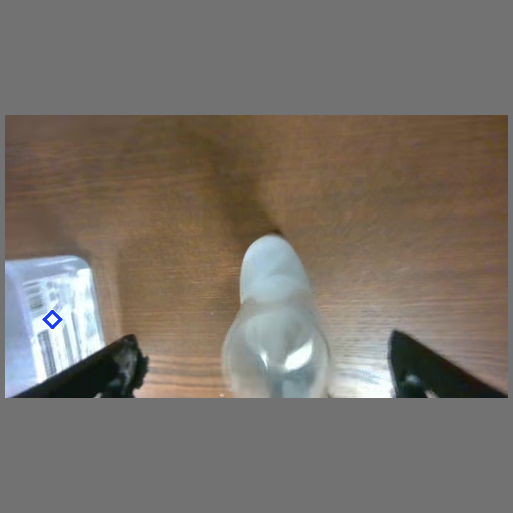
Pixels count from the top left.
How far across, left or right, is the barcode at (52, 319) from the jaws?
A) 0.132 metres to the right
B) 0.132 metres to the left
B) 0.132 metres to the left
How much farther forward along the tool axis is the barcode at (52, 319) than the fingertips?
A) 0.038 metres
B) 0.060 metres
B) 0.060 metres
